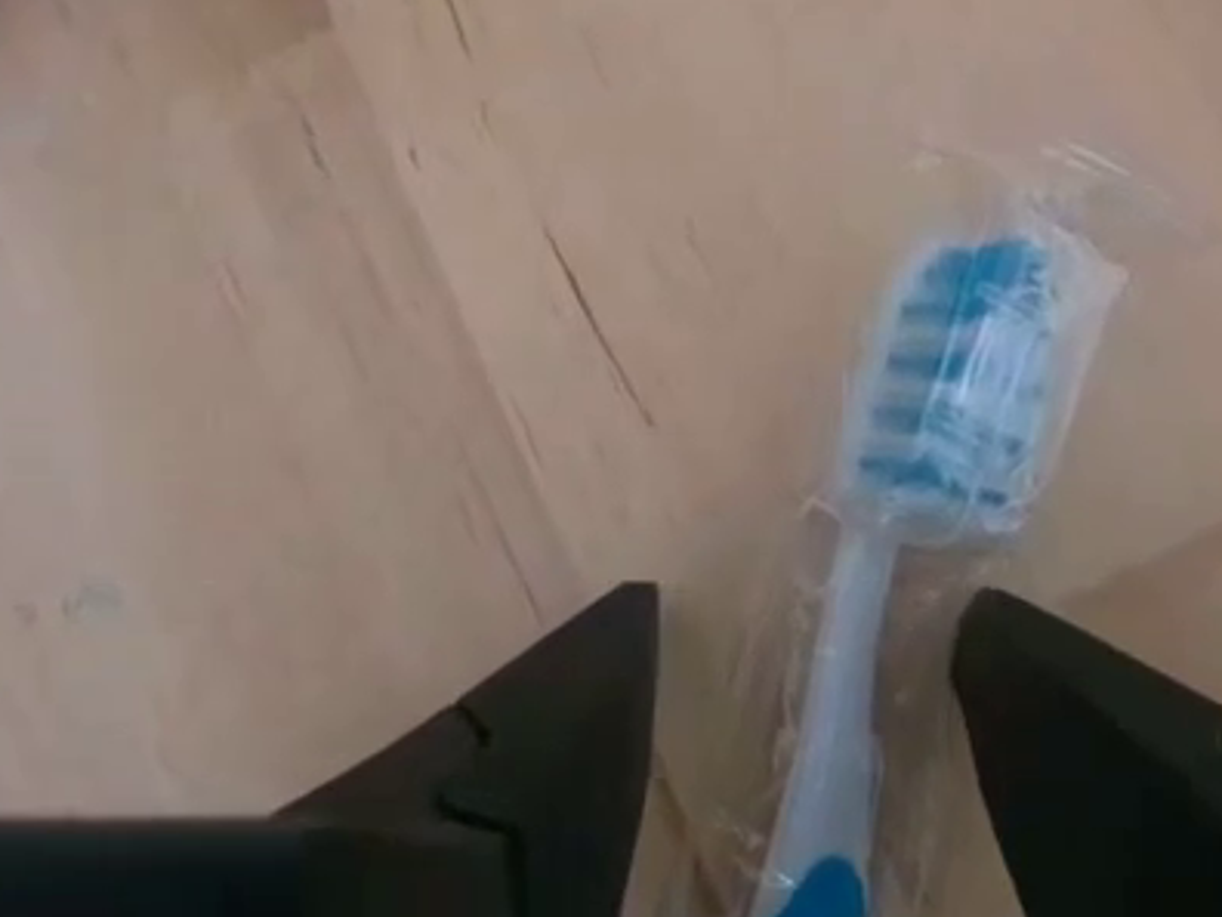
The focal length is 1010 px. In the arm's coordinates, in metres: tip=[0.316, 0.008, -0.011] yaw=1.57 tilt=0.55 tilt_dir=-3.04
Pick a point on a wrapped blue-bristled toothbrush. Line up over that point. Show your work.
Wrapped blue-bristled toothbrush: at (914, 477)
Spot straight below the gripper: (832, 623)
Gap right in the image ≈ 0.009 m
Gap up in the image ≈ 0.016 m
Image right, in the arm's axes = (cos(yaw), sin(yaw)) = (cos(1.57), sin(1.57)) = (0.001, 1.000)
Image up, in the arm's axes = (-sin(yaw), cos(yaw)) = (-1.000, 0.001)
Move = gap right × image right + gap up × image up = 0.009 × (0.001, 1.000) + 0.016 × (-1.000, 0.001) = (-0.016, 0.009) m
Goal = tip + move = (0.316, 0.008) + (-0.016, 0.009) = (0.300, 0.017) m
Length of the move = √((-0.016)² + 0.009²) = 0.018 m
Lined up already (within 0.02 m)? 0.018 < 0.02, so yes
